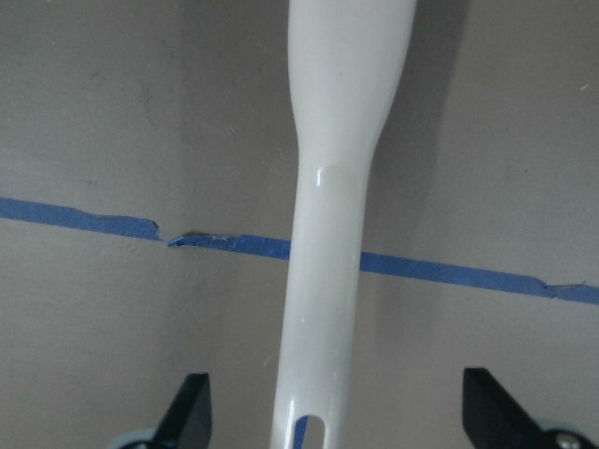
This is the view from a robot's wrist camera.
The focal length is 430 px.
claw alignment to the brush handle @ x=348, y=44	Right: 0 inches / up: 5 inches.
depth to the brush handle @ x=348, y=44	5 inches.
